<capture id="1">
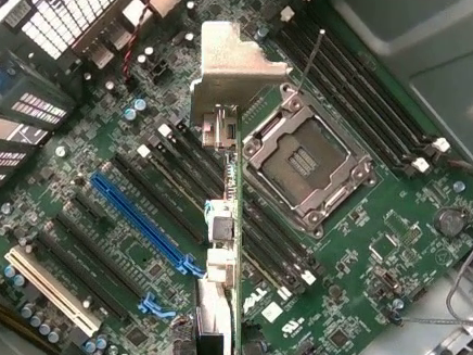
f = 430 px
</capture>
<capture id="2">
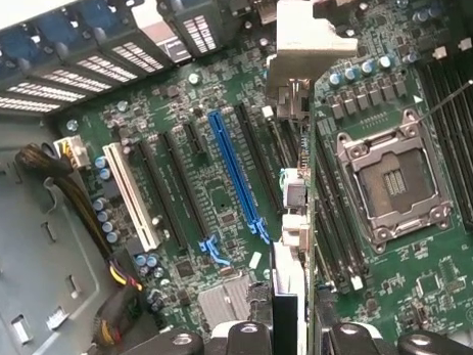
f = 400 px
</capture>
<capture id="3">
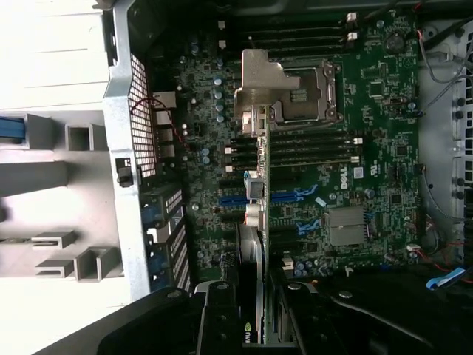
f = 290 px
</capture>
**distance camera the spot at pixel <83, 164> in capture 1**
approximately 0.304 m

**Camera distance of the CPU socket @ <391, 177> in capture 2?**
approximately 0.311 m

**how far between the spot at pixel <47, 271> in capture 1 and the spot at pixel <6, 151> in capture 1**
approximately 0.098 m

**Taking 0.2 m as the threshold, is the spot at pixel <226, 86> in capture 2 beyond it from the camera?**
yes

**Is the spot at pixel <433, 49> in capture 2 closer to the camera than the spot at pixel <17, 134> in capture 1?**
no

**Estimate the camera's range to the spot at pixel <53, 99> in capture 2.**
approximately 0.278 m

